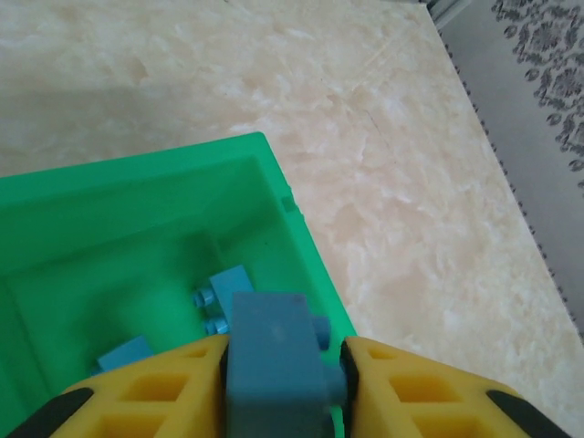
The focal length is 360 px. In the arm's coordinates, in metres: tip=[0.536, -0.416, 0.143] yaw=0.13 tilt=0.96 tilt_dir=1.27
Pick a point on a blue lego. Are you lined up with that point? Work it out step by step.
Blue lego: at (269, 328)
Spot straight below the gripper: (289, 353)
Gap right in the image: about -0.011 m
Gap up in the image: about 0.004 m
Image right, in the arm's axes = (cos(yaw), sin(yaw)) = (cos(0.13), sin(0.13)) = (0.992, 0.130)
Image up, in the arm's axes = (-sin(yaw), cos(yaw)) = (-0.130, 0.992)
Move = gap right * image right + gap up * image up = -0.011 * (0.992, 0.130) + 0.004 * (-0.130, 0.992) = (-0.011, 0.003) m
Goal = tip + move = (0.536, -0.416) + (-0.011, 0.003) = (0.525, -0.413) m
Length of the move = sqrt((-0.011)^2 + 0.003^2) = 0.011 m
Lined up (within 0.02 m)? 0.011 < 0.02, so yes
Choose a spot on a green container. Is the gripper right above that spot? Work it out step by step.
Green container: at (137, 201)
Spot straight below the gripper: (289, 353)
Gap right in the image: about -0.037 m
Gap up in the image: about 0.058 m
Image right, in the arm's axes = (cos(yaw), sin(yaw)) = (cos(0.13), sin(0.13)) = (0.992, 0.130)
Image up, in the arm's axes = (-sin(yaw), cos(yaw)) = (-0.130, 0.992)
Move = gap right * image right + gap up * image up = -0.037 * (0.992, 0.130) + 0.058 * (-0.130, 0.992) = (-0.044, 0.053) m
Goal = tip + move = (0.536, -0.416) + (-0.044, 0.053) = (0.492, -0.363) m
Length of the move = sqrt((-0.044)^2 + 0.053^2) = 0.069 m
Lined up (within 0.02 m)? 0.069 >= 0.02, so no
